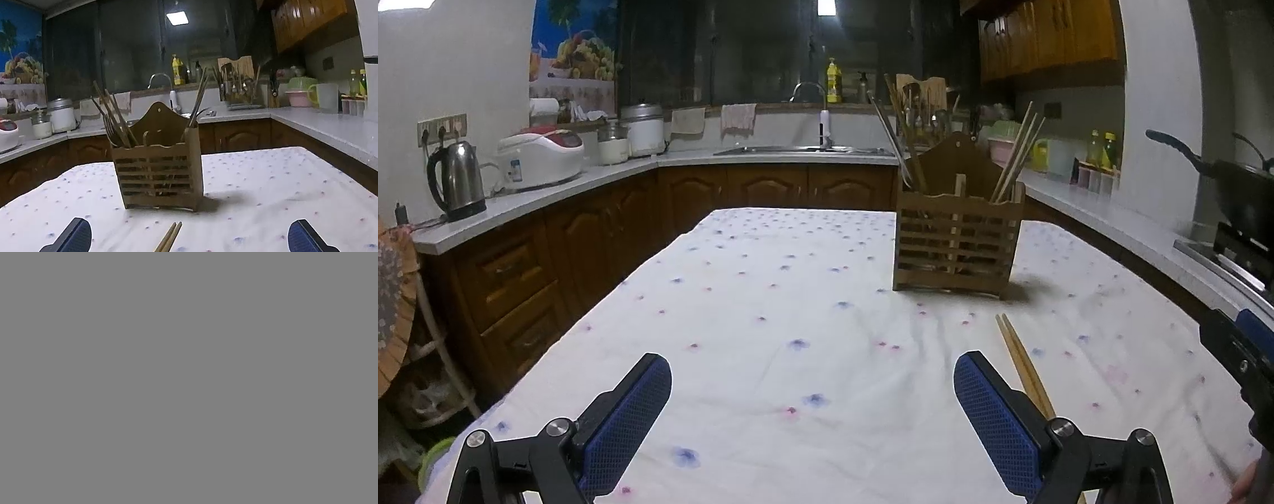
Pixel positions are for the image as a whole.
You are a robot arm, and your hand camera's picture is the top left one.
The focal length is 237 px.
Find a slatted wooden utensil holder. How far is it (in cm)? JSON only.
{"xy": [159, 174], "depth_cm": 39.3}
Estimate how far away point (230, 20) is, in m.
1.95
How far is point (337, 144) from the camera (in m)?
0.53
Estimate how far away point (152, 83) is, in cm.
207.5
